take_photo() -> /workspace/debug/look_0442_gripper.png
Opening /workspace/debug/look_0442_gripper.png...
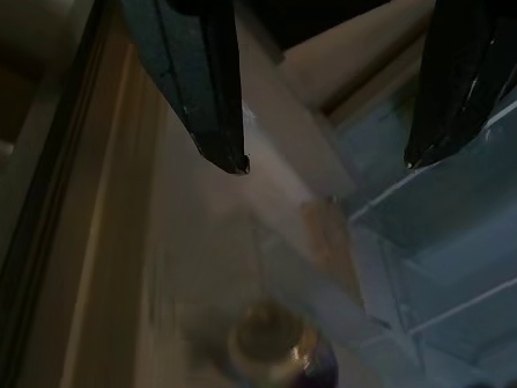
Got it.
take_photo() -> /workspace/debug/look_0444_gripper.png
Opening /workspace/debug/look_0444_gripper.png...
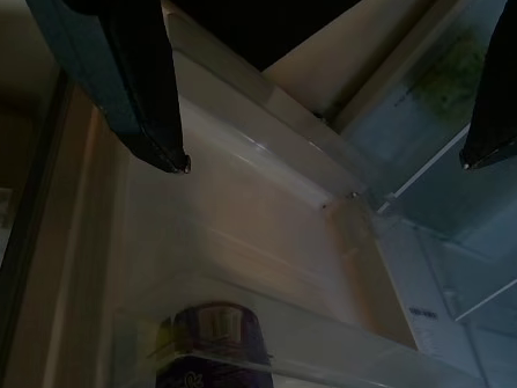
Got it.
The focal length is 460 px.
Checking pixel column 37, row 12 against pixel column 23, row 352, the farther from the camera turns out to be pixel column 23, row 352.
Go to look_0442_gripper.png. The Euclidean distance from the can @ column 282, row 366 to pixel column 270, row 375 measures 9 mm.
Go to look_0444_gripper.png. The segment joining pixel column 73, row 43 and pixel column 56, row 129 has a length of 359 mm.
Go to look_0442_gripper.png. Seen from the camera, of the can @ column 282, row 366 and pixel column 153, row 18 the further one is the can @ column 282, row 366.
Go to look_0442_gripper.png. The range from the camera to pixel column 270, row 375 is 283 mm.
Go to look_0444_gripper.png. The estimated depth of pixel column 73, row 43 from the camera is 70 mm.
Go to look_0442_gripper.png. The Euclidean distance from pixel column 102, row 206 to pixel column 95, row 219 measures 11 mm.
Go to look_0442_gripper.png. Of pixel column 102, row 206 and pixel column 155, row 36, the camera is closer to pixel column 155, row 36.
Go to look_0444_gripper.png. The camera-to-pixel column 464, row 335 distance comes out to 725 mm.
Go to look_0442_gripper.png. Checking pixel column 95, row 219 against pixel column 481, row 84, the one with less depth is pixel column 481, row 84.
